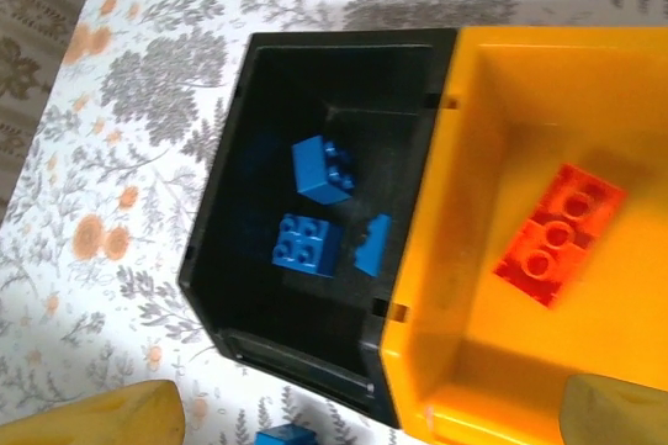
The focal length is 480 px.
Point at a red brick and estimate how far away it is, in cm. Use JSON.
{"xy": [556, 232], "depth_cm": 22.3}
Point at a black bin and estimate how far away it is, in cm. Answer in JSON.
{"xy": [254, 199], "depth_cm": 27.3}
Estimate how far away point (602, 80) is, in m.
0.196
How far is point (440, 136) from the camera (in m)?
0.197
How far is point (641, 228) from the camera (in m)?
0.224
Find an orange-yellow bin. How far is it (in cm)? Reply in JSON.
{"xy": [658, 305], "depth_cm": 21.4}
